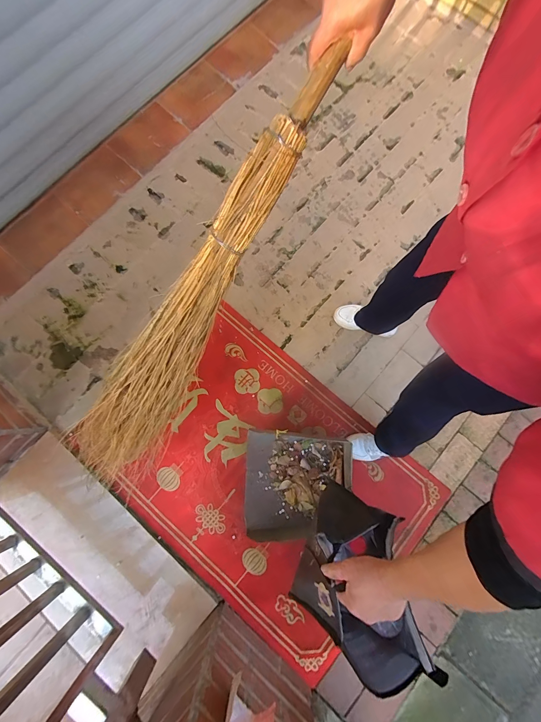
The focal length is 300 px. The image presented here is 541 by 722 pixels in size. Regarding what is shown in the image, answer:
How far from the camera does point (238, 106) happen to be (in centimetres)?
143.7

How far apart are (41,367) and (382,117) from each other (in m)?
1.88

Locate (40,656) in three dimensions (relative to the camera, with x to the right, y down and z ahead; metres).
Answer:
(-0.567, 0.728, 0.734)

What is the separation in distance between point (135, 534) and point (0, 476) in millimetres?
507

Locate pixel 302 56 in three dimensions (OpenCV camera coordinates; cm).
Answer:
(16.0, -152.1, 149.1)

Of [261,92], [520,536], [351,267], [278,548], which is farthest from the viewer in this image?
[261,92]

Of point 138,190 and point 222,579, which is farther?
point 138,190

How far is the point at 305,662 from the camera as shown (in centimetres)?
99.9

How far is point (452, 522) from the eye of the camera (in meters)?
1.04

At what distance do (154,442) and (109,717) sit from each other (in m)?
0.61

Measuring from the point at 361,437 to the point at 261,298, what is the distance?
65.2cm

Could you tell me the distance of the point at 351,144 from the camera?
139.3 cm

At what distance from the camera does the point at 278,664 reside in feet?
3.16

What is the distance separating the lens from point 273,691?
0.86m

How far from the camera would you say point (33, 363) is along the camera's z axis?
115.9 centimetres

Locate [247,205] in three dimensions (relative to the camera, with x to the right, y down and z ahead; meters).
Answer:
(-0.037, -0.244, 0.470)

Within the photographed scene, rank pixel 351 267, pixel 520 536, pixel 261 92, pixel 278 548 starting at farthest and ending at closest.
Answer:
1. pixel 261 92
2. pixel 351 267
3. pixel 278 548
4. pixel 520 536

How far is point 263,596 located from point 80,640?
632mm

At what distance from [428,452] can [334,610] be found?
2.515ft

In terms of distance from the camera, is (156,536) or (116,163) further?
(116,163)

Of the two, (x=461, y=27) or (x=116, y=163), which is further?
(x=461, y=27)

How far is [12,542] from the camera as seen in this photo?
894 millimetres

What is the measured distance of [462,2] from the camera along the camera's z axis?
5.059 ft
